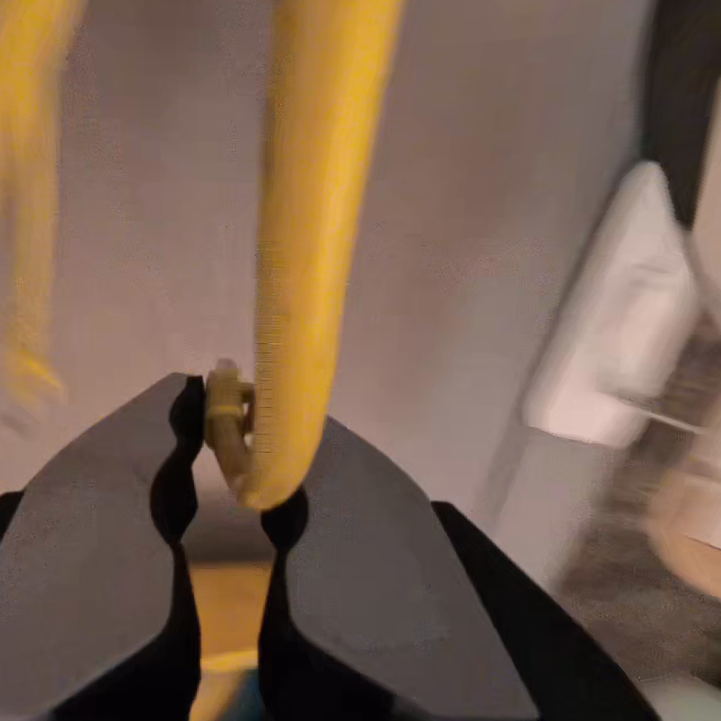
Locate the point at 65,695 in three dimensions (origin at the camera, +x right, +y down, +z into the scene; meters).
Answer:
(-0.032, 0.037, 0.057)

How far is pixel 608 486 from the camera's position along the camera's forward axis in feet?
8.228

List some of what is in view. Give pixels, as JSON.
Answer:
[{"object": "yellow ethernet cord", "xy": [338, 86]}]

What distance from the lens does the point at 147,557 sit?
3.05 inches

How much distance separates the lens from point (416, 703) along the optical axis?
64 mm

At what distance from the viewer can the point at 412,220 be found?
1.291 feet

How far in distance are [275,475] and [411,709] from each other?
0.109ft

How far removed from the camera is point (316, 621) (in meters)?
0.072

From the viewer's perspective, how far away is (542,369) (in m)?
0.540

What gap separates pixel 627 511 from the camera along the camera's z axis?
2696 millimetres

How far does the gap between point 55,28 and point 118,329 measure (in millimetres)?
124

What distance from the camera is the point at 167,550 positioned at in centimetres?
7.9

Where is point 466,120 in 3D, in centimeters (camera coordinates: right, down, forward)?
(5.6, -13.8, 39.9)
